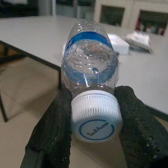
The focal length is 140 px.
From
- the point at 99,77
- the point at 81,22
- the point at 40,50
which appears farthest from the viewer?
the point at 40,50

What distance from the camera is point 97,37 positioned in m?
0.118

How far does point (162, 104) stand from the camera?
260mm

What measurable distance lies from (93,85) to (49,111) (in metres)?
0.032

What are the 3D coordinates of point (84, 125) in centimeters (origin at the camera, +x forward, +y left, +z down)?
(7.3, 0.0, 2.1)

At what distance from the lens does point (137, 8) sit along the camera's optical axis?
1142 mm

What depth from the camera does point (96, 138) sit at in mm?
81

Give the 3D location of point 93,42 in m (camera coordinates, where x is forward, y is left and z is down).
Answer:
(0.111, -0.008, -0.032)

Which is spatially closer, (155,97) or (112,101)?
(112,101)

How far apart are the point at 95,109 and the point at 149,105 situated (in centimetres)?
21.8

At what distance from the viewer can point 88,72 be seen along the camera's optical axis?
9.5 centimetres

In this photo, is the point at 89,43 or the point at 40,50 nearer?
the point at 89,43

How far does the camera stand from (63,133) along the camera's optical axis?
61 millimetres

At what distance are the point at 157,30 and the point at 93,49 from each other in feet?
4.234

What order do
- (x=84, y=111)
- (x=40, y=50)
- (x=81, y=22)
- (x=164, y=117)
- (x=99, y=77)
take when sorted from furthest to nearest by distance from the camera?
(x=40, y=50), (x=164, y=117), (x=81, y=22), (x=99, y=77), (x=84, y=111)

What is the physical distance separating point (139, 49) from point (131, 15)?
0.833m

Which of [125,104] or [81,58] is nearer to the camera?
[125,104]

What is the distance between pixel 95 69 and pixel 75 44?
0.031m

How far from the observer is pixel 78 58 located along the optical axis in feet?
0.339

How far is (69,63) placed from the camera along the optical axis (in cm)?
10.4

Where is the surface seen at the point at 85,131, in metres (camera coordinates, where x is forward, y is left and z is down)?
(0.076, -0.001, 0.025)

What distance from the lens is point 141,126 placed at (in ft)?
0.198
